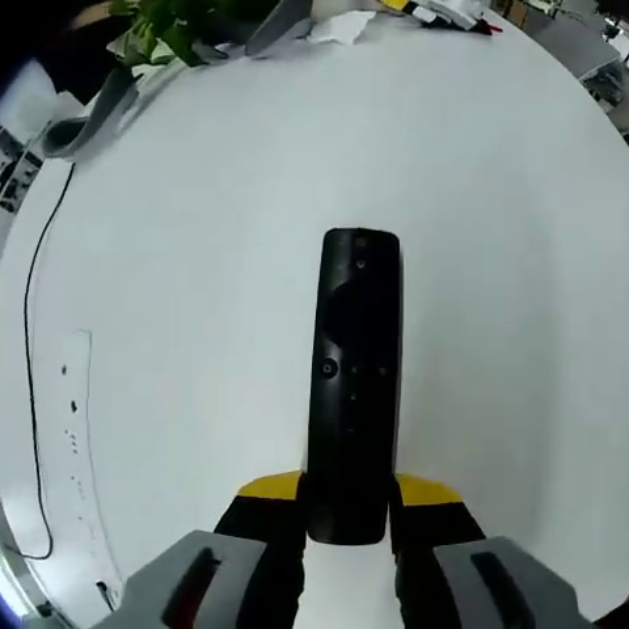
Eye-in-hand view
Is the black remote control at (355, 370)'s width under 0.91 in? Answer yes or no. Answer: No.
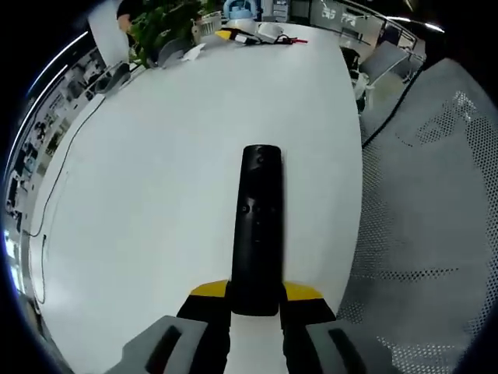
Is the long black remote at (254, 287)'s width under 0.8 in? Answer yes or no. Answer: No.
